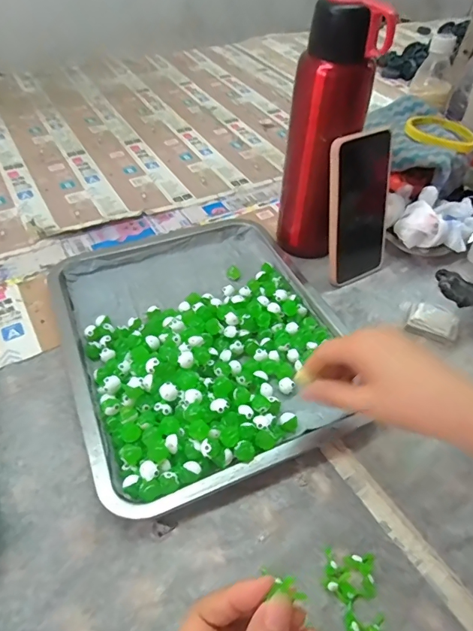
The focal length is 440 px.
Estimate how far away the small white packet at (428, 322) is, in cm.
47.0
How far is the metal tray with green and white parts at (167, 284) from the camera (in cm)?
44.7
